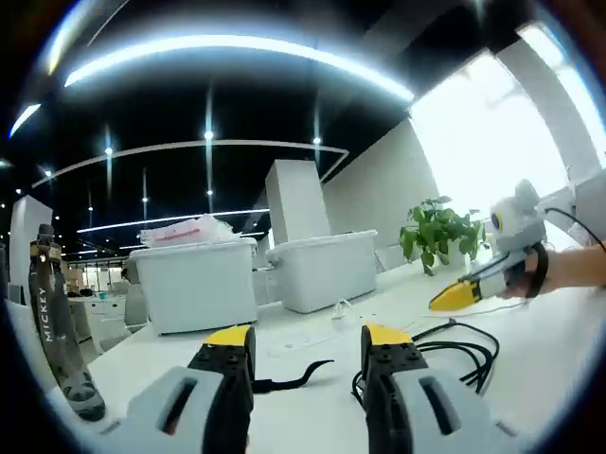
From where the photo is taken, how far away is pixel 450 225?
67.9 centimetres

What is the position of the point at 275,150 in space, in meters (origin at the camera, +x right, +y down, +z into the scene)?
(-0.607, -1.395, 3.282)

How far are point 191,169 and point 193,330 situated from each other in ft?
11.509

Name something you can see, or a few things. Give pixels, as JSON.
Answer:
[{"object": "white desktop", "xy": [560, 330]}]

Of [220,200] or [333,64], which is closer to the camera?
[333,64]

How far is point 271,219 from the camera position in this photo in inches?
137.14

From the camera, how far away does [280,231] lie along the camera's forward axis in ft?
10.219

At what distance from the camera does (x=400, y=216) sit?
9.186 feet

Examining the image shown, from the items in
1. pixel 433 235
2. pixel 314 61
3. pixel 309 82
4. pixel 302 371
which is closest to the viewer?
pixel 302 371

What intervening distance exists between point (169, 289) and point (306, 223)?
2.608 m

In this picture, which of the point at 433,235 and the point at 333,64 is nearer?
the point at 433,235

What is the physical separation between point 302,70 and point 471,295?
250.6 cm

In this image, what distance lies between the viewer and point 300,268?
2.062 ft

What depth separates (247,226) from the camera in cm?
567.0

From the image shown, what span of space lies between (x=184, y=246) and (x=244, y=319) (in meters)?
0.295

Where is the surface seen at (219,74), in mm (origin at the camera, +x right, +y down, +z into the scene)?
(-1006, -1735, 1534)

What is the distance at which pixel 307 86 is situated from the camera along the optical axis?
2.008 meters

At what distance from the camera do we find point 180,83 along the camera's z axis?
4.718 feet
